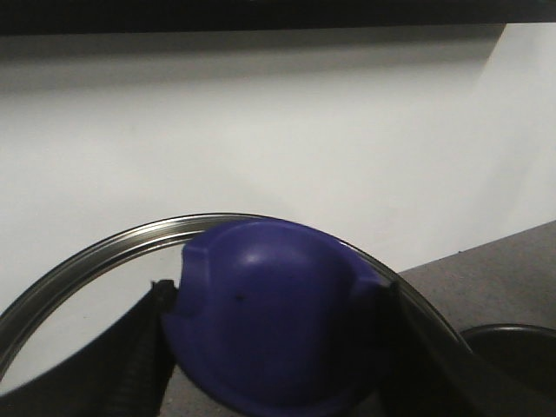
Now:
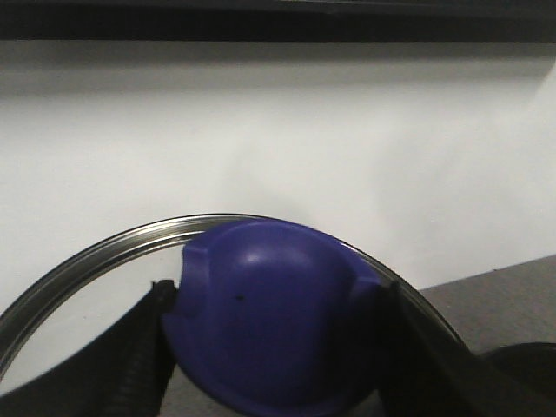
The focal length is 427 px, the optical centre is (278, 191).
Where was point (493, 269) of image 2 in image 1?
[458, 251]
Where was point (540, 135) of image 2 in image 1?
[490, 116]
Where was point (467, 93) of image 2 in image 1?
[413, 79]
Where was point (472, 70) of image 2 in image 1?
[415, 56]
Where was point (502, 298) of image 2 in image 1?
[468, 279]
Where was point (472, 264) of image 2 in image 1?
[436, 249]
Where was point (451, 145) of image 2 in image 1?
[403, 132]
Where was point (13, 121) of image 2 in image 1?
out of view
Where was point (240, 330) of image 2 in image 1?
moved
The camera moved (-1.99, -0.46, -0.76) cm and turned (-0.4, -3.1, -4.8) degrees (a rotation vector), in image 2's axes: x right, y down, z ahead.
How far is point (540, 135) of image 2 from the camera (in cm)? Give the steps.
Match in image 1: (490, 116)
Lens distortion: small
Corrected for the turn = (490, 116) rotated by (0.4, 3.1, 4.8) degrees = (526, 130)
Parallax in x = 526 − 540 = -14 px
Pixels from centre = 526 − 278 = 248 px
Depth = (focal length × move right − pixels from centre × move ahead) / parallax = (427 × (-1.99) − 248 × (-0.76)) / (-14) = (-849.73 − (-188.48)) / (-14) = -661.25 / (-14) = 47.2 cm
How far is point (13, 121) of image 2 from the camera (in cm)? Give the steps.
Match in image 1: out of view, so can't triangulate
Depth ≈ 26.5 cm
